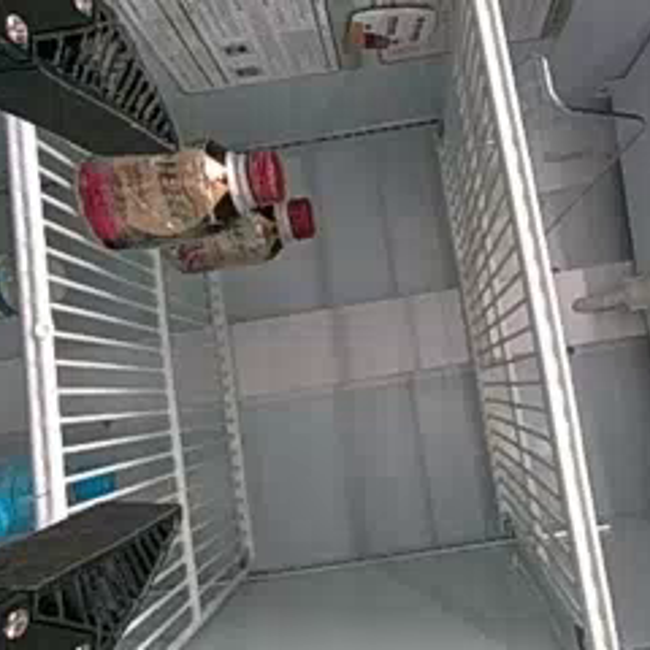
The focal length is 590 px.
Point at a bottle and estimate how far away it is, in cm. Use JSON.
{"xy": [150, 196], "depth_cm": 38.2}
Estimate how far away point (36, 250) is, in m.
0.331
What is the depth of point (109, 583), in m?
0.139
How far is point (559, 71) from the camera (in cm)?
59.9
